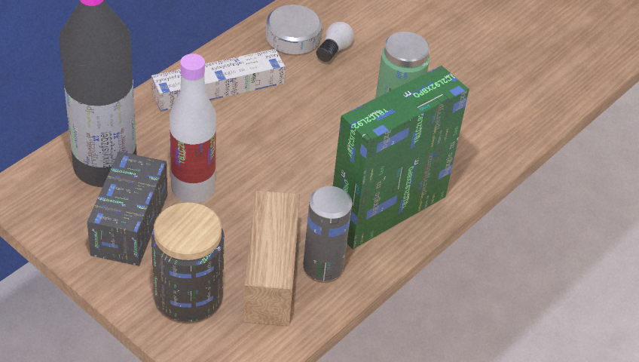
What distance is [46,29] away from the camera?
2157mm

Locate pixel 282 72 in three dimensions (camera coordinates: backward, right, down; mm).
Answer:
(-1852, -54, -161)

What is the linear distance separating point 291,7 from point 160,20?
0.527 meters

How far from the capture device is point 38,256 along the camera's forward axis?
1.620m

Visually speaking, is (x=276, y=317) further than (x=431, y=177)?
No

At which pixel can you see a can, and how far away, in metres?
(293, 29), 1.902 metres

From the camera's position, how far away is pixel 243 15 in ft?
8.537

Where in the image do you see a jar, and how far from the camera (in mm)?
(188, 262), 1478 mm

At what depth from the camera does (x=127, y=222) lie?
1.578m

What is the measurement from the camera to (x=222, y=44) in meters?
1.920

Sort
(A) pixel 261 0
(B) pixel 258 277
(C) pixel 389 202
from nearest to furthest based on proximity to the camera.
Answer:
(B) pixel 258 277 → (C) pixel 389 202 → (A) pixel 261 0

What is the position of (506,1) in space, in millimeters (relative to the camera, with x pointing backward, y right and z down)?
(-2041, 304, -293)

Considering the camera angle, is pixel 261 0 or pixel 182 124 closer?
pixel 182 124

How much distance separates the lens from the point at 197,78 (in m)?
1.553

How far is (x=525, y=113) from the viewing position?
1.865m

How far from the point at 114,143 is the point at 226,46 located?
1.099 ft

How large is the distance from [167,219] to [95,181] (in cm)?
24.1

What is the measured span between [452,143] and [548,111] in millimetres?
280

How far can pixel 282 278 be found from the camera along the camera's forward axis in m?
1.526
